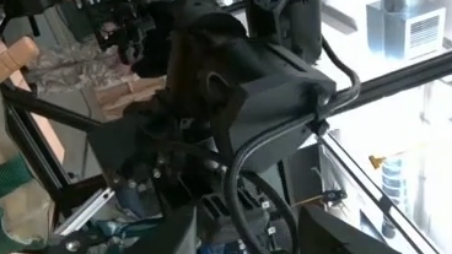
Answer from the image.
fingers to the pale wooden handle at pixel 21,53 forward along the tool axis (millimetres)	236
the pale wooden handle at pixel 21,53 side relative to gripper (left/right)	left
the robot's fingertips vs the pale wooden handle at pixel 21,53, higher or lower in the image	lower
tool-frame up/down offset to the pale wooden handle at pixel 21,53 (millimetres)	up 25
